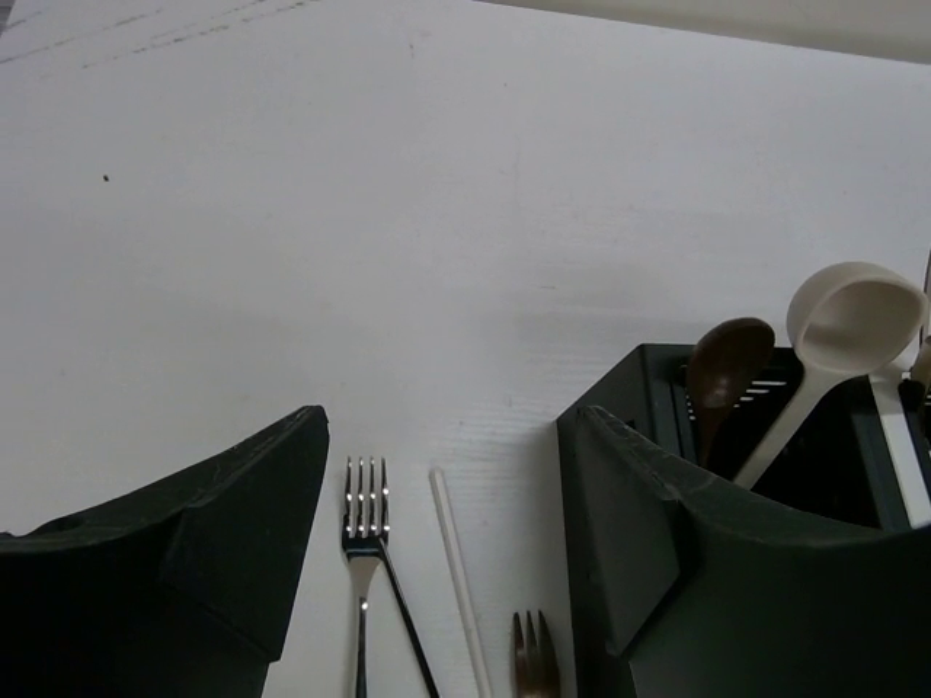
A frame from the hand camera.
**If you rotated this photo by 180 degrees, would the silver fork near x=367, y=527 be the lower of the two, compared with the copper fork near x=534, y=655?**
yes

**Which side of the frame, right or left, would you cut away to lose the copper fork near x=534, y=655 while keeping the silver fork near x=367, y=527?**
right

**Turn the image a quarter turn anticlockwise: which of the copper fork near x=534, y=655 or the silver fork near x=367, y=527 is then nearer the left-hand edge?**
the silver fork

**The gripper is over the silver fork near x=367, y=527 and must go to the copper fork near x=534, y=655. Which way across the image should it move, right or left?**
right

